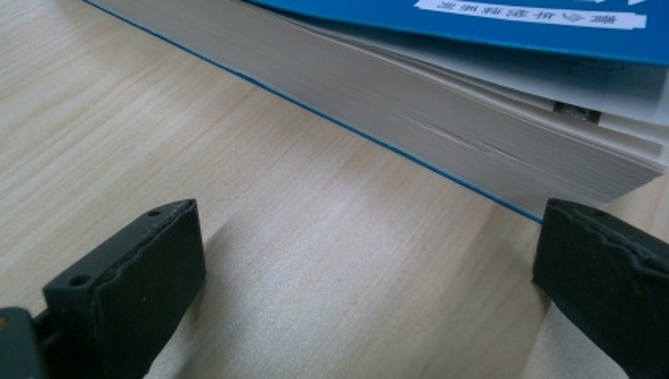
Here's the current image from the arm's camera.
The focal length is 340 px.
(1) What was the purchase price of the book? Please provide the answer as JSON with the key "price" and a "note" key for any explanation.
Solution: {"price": null, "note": "The purchase price cannot be determined from the photo."}
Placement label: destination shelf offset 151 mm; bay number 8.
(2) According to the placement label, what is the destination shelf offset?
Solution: The destination shelf offset is 151 mm.
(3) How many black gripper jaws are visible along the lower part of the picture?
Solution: Two gripper jaws.
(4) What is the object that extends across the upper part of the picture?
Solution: It is a thick book with a blue cover.
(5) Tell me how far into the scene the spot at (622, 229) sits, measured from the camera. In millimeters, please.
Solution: 68 mm
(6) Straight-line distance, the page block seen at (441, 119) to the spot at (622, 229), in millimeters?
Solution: 52 mm
